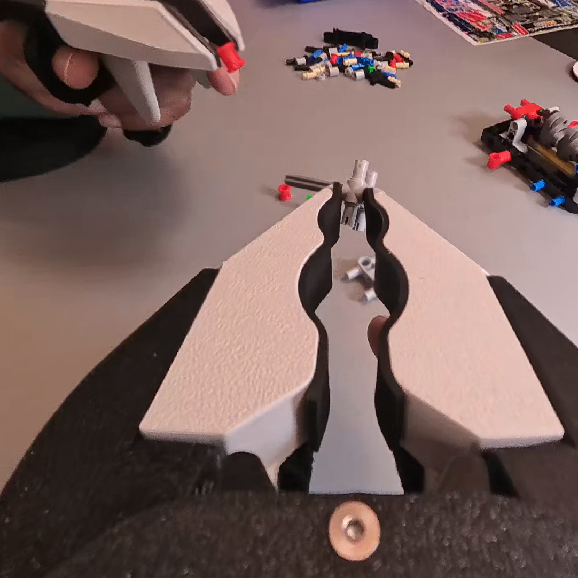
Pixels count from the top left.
Find the distance between the surface at (x=138, y=204) and the camera. Answer in millimeters. Answer: 281mm
From this vantage point, how far off is the surface at (x=276, y=409)? Answer in millimeters. Answer: 71mm
Along the viewing direction, how far away is the surface at (x=429, y=300)? Answer in millimeters. Answer: 85mm
Which lies at a shorter distance from the camera: the surface at (x=91, y=129) or the surface at (x=313, y=329)? Answer: the surface at (x=313, y=329)
